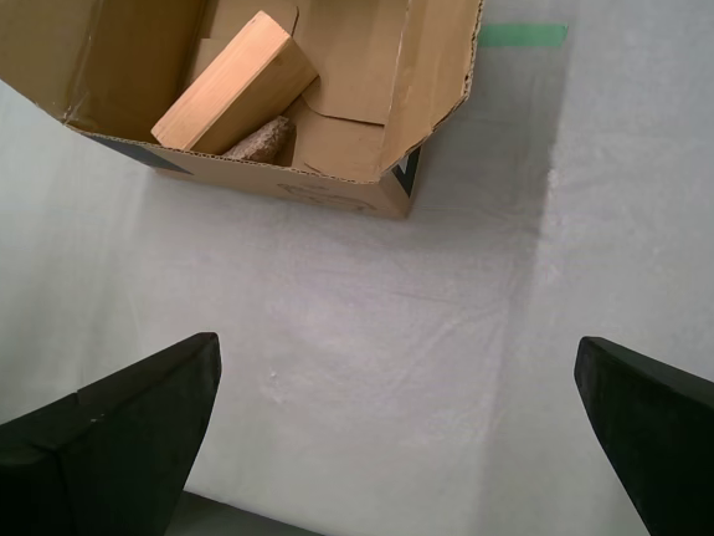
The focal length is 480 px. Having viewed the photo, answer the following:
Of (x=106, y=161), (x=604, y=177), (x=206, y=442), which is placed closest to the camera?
(x=604, y=177)

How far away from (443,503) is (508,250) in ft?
0.60

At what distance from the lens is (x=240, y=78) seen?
1.145 ft

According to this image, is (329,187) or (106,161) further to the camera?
(106,161)

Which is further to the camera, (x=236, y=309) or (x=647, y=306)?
(x=236, y=309)

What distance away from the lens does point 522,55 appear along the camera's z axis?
1.204 feet

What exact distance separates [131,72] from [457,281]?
0.30m

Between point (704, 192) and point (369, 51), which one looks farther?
point (369, 51)

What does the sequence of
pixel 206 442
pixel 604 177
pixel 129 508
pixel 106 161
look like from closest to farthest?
pixel 129 508
pixel 604 177
pixel 206 442
pixel 106 161

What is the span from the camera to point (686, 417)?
0.07m

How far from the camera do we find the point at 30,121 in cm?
48.4

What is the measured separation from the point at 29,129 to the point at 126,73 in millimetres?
184

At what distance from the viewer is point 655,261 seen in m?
0.33

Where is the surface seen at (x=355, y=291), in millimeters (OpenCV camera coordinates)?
(-1, 18, 374)

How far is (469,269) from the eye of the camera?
355mm

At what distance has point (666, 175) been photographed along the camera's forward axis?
13.11 inches

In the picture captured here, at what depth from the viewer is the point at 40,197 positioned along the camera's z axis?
468 mm

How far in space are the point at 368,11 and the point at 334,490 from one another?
38.2 centimetres

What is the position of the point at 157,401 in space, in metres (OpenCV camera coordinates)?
(-0.032, 0.021, 0.077)

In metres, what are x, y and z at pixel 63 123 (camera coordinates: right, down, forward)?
(-0.207, -0.102, 0.338)

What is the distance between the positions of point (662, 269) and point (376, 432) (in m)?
0.23

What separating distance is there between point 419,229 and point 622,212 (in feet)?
0.47

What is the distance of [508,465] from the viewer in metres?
0.33
